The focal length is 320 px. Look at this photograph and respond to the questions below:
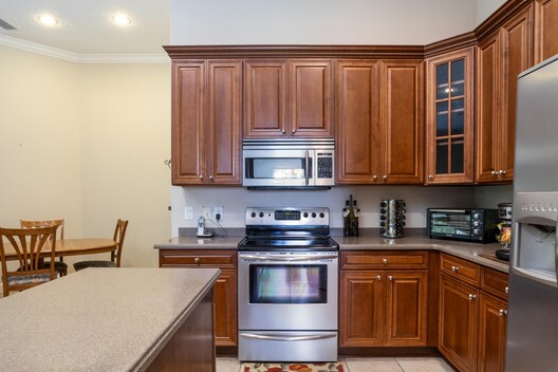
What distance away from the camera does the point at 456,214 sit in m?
2.65

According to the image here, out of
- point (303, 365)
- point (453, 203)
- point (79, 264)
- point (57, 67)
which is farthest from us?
point (57, 67)

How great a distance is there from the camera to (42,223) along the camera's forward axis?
4.08 metres

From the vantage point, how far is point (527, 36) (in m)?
1.98

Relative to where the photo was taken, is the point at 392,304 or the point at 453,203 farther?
the point at 453,203

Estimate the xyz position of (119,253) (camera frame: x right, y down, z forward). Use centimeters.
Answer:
(-185, 80, 387)

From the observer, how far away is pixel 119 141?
4.97m

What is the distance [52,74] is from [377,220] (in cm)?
481

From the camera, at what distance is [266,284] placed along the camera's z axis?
2563 millimetres

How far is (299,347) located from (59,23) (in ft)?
14.9

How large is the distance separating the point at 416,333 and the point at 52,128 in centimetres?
520

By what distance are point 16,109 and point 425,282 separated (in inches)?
207

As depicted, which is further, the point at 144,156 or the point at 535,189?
the point at 144,156

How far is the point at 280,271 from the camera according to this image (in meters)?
2.55

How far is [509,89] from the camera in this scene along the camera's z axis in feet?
6.98

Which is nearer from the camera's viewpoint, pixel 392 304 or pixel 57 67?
pixel 392 304

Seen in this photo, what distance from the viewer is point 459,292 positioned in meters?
2.19

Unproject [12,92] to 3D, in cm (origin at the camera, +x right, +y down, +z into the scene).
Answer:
(-341, -119, 443)

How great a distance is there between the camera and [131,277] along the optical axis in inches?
56.7

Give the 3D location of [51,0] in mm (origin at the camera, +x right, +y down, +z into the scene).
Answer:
(-2414, -1966, 3702)

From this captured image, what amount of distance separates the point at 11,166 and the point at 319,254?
13.9 feet

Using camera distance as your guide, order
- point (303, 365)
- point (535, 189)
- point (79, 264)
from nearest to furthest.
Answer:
point (535, 189) → point (303, 365) → point (79, 264)

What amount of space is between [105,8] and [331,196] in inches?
129
